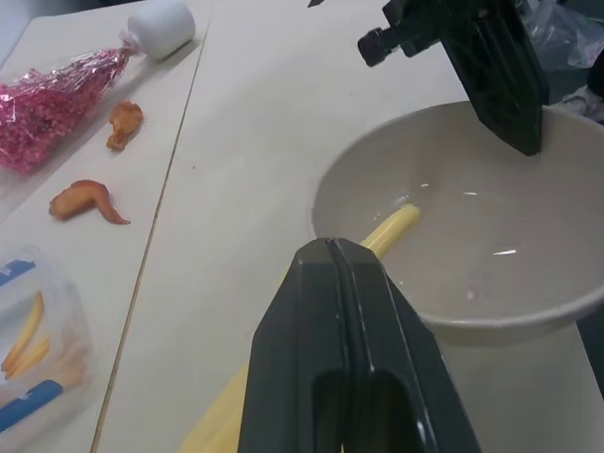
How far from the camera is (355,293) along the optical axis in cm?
6.7

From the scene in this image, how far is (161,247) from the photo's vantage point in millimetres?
355

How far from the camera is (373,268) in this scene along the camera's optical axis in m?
0.073

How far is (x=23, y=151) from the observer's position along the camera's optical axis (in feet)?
1.446

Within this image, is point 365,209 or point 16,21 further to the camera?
point 16,21

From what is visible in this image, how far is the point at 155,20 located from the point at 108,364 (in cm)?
43.5

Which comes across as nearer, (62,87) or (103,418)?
(103,418)

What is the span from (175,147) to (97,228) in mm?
124

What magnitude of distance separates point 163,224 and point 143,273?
0.053 metres

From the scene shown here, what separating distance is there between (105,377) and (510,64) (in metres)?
0.323

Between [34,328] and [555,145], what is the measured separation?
0.376m

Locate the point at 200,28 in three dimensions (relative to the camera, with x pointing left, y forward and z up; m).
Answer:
(0.155, 0.594, 0.304)

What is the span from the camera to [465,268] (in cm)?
19.1

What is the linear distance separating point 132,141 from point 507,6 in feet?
1.365

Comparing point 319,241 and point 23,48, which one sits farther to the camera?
point 23,48

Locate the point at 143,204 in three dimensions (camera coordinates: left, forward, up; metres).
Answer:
(0.160, 0.394, 0.022)

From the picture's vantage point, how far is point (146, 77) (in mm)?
544

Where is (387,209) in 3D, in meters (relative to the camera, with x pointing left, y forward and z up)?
(-0.048, 0.220, 0.010)

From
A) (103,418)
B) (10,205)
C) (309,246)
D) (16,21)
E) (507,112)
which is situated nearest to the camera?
(309,246)

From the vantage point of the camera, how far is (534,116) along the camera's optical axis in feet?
0.597

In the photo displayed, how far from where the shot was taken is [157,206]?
388mm

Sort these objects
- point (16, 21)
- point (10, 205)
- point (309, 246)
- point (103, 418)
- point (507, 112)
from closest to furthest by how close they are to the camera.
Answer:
point (309, 246) < point (507, 112) < point (103, 418) < point (10, 205) < point (16, 21)

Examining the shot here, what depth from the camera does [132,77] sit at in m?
0.548
